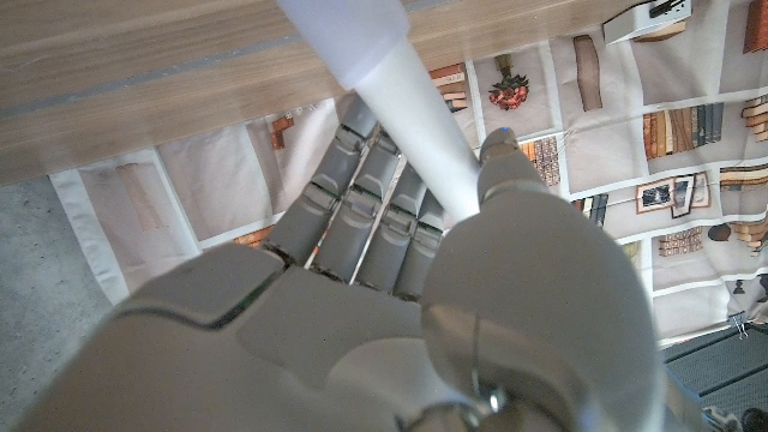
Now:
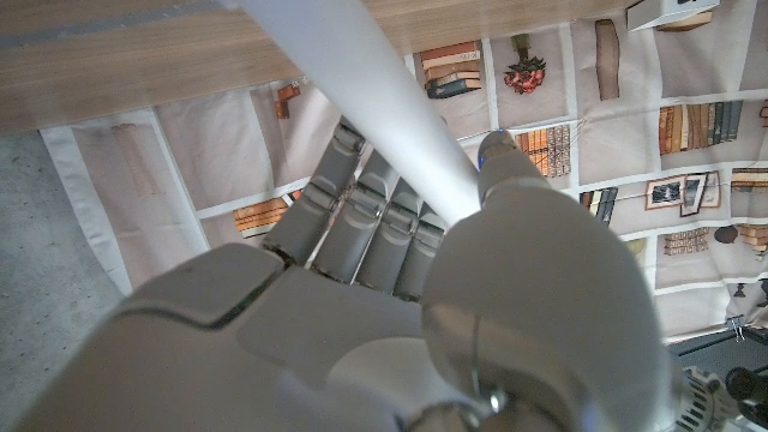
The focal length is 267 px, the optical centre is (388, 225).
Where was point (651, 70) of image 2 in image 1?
[630, 79]
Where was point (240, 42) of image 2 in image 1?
[235, 87]
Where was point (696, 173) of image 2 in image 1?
[684, 175]
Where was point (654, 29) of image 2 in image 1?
[631, 41]
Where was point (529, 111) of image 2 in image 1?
[516, 125]
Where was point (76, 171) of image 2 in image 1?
[83, 210]
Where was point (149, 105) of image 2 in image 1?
[151, 145]
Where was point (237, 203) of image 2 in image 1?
[237, 231]
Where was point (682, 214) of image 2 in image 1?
[673, 215]
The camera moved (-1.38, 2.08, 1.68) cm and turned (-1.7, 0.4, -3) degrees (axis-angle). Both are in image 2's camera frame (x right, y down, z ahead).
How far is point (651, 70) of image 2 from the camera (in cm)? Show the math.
In image 1: (630, 79)
Lens distortion: small, but non-square pixels can throw off triangulation
Depth ~ 61.3 cm
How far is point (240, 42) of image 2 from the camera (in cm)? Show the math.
In image 1: (235, 87)
Lens distortion: small, but non-square pixels can throw off triangulation
Depth ~ 35.6 cm
